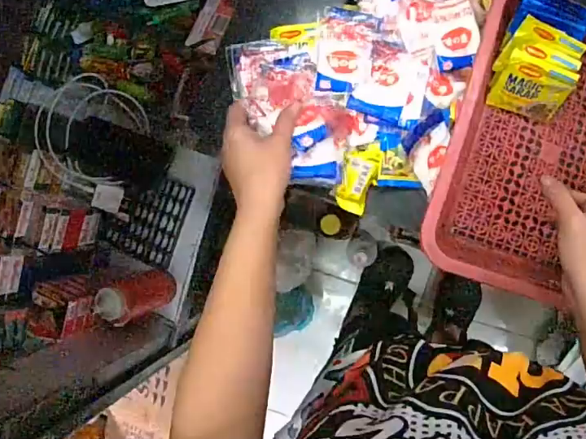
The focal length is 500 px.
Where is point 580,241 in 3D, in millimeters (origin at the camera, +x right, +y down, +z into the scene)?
(219, 18, 338)

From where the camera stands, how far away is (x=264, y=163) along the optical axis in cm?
41.0

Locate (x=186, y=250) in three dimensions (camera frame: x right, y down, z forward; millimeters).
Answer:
(-152, 44, 702)

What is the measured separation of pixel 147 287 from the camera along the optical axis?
2.109 ft

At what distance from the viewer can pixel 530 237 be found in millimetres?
467

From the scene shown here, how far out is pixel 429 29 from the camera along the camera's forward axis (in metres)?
0.43

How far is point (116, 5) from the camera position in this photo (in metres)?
0.66

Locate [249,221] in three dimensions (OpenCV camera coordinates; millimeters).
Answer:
(-34, 2, 391)

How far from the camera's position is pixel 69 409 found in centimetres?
48.1

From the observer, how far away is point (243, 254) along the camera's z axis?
0.38 meters

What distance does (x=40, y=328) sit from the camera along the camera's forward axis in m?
0.53

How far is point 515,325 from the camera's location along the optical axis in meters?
1.10
